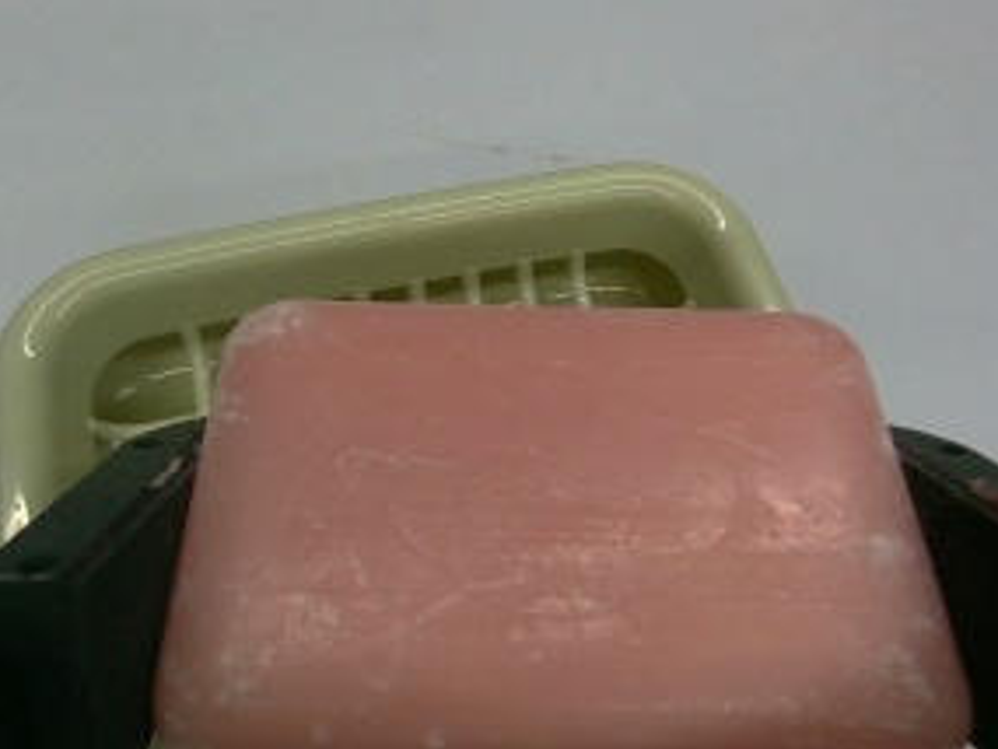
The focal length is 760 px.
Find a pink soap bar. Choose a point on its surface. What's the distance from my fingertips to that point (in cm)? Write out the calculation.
Where the fingertips would meet: pixel (523, 467), depth: about 11.4 cm
Pink soap bar: pixel (555, 579), depth: about 6.6 cm
Ahead = object depth - fingertip depth = 6.6 - 11.4 = -4.8 cm
Right of the fingertips: about -0.1 cm
Down from the fingertips: about 0.7 cm
Distance = sqrt(ahead^2 + right^2 + down^2) = sqrt((-4.8)^2 + (-0.1)^2 + 0.7^2) = 4.9 cm
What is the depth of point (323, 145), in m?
0.17
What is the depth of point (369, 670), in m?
0.06
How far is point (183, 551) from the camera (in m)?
0.07
